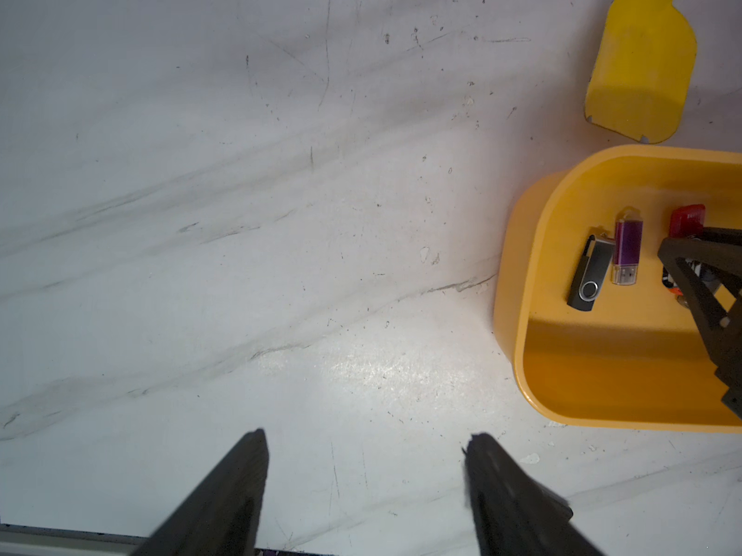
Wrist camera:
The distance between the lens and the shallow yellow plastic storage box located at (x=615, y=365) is 26.5 centimetres.
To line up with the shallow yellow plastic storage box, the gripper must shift right.
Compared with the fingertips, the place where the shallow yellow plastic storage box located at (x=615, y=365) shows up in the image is higher.
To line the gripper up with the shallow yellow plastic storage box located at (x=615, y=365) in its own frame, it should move 20.6 centimetres right and 9.7 centimetres down.
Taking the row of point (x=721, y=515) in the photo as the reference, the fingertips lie above it.
